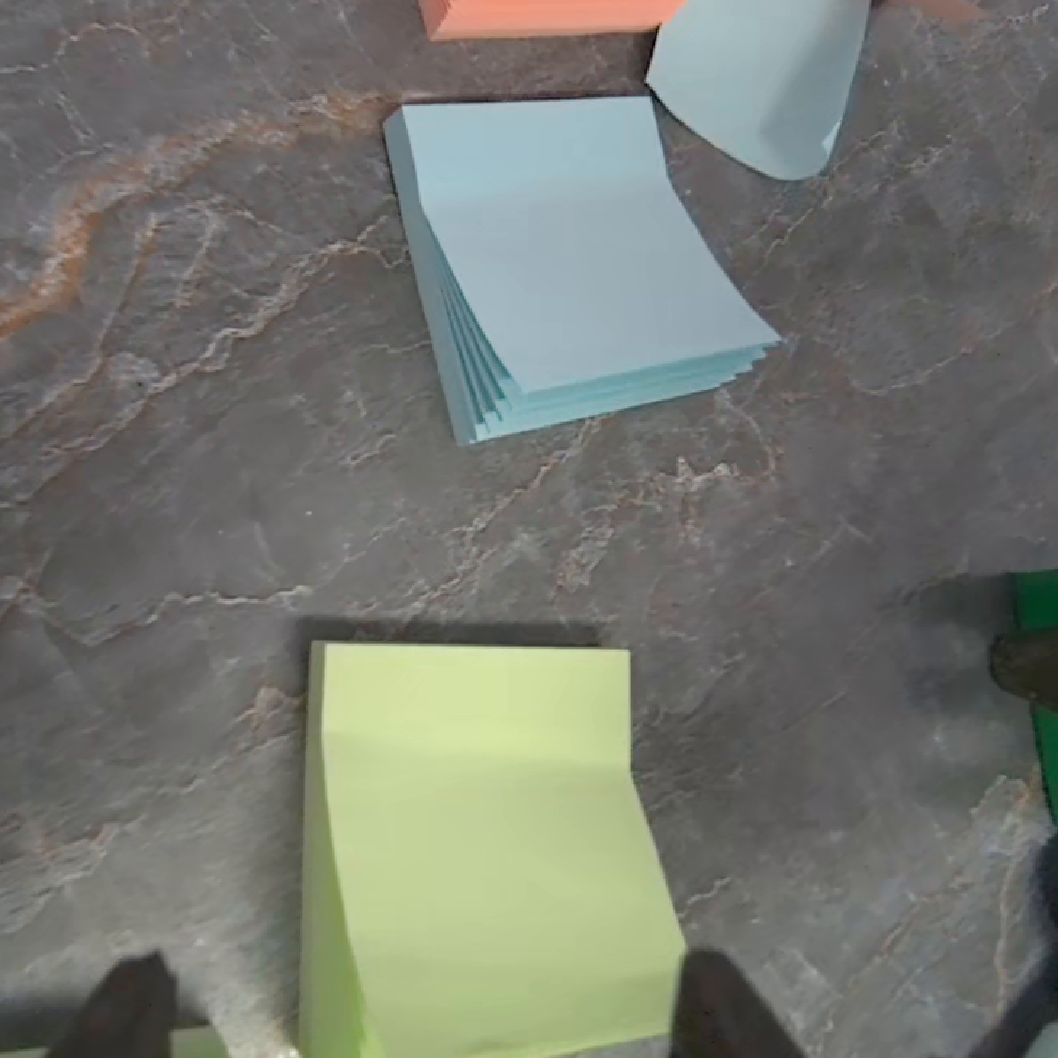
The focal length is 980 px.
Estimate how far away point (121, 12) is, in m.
0.21
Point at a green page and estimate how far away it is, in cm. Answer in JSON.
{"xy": [491, 926], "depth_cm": 19.2}
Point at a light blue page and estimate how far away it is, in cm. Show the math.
Pixel: (597, 292)
Edge pixels: (501, 103), (647, 371)
Span in pixels = sqrt((647 - 501)^2 + (371 - 103)^2) = 305 px
Physical span ≈ 7.3 cm
Distance from the camera = focal length * physical span / span in pixels = 980 * 7.3 / 305 = 23.5 cm
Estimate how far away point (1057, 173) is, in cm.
35.5
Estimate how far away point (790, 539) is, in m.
0.27
